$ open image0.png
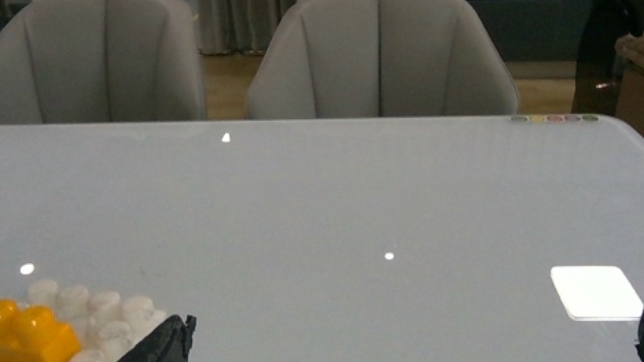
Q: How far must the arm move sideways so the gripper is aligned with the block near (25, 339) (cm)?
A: 22.8 left
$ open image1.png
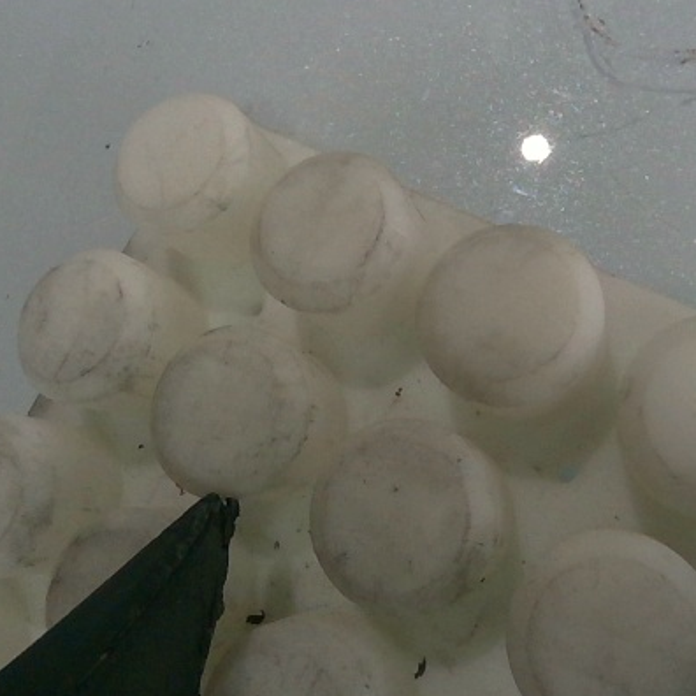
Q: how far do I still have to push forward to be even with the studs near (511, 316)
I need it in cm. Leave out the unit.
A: 1.1
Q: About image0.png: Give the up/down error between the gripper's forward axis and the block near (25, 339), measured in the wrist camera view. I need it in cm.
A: 20.0 down
